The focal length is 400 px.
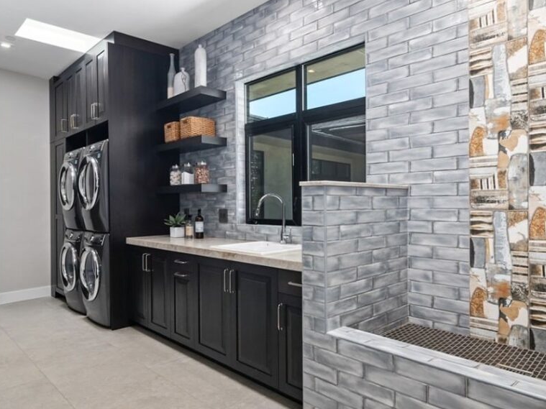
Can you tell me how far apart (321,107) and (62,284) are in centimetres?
394

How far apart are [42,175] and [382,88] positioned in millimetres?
4756

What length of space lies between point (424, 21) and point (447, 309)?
1.64 meters

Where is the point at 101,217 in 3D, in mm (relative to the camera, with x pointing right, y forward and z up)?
(-1641, 3894, -125)

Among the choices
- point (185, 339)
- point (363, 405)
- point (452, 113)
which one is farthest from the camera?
point (185, 339)

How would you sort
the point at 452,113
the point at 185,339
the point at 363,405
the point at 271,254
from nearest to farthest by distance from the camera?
the point at 363,405 → the point at 452,113 → the point at 271,254 → the point at 185,339

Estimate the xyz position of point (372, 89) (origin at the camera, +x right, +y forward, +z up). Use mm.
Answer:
(636, 2493, 734)

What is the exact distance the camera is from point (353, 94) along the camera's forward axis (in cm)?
273

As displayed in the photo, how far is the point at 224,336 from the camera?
2.78 metres

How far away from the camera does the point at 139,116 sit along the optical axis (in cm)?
405

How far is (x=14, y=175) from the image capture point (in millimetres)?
5144

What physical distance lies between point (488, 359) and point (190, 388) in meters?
1.80

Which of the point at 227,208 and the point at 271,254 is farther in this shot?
the point at 227,208

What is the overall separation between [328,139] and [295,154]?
333 mm

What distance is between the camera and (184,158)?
4.25 m

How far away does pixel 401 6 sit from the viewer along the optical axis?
2.35 meters

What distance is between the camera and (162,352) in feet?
10.6

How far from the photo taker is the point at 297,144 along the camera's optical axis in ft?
10.3

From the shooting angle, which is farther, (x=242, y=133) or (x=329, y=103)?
(x=242, y=133)

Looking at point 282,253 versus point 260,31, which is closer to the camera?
point 282,253

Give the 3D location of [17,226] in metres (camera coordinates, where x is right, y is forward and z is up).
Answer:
(-3.22, 5.18, -0.27)

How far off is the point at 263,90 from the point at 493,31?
196 centimetres

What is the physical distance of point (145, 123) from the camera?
4.10 metres
